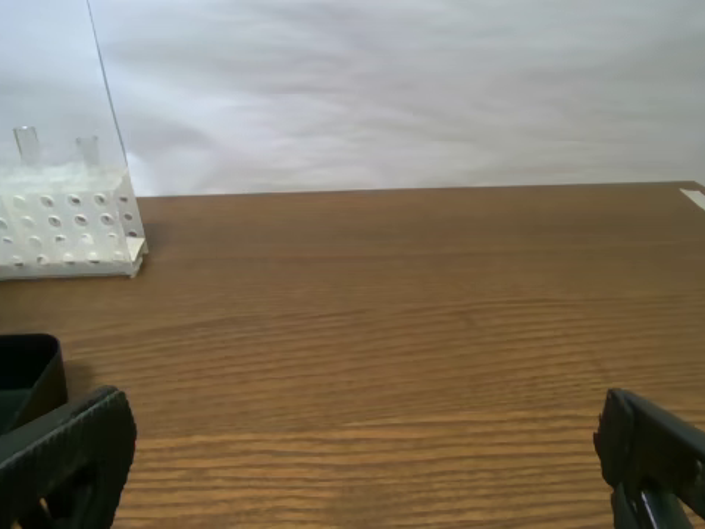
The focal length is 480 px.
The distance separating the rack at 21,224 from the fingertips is seventeen inches.
